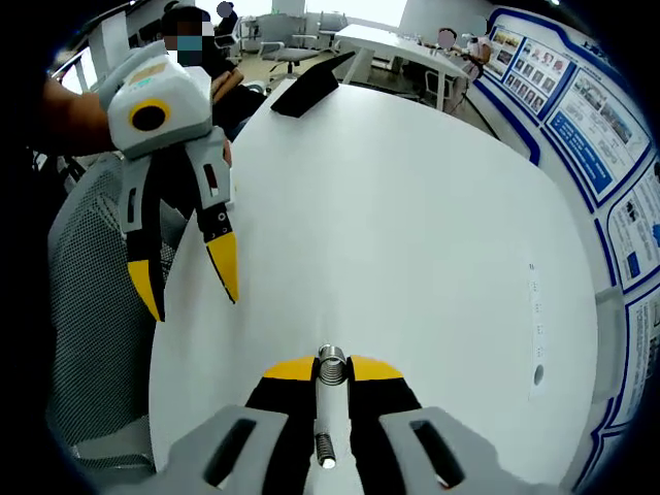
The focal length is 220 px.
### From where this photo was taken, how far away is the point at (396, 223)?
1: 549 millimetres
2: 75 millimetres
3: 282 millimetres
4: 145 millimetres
3

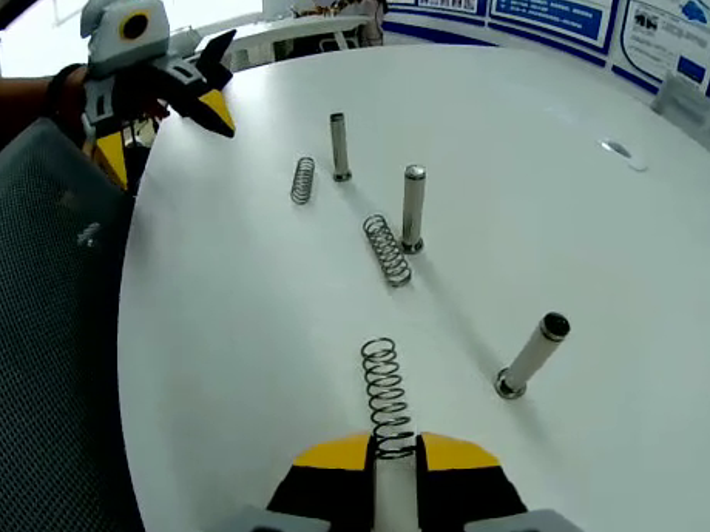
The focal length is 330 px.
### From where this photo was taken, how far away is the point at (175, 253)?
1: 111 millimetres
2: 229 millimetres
2

